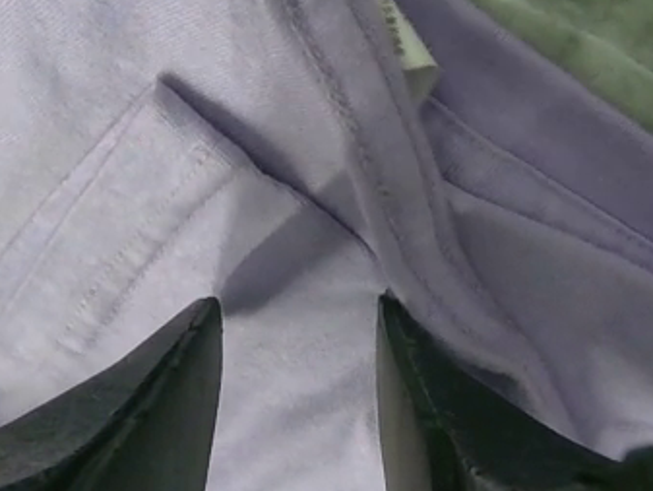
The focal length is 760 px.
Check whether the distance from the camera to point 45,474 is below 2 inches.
No
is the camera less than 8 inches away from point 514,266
Yes
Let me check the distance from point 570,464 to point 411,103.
2.4 inches
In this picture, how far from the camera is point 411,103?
4.5 inches
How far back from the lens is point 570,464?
2.9 inches
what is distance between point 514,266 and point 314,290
1.6 inches
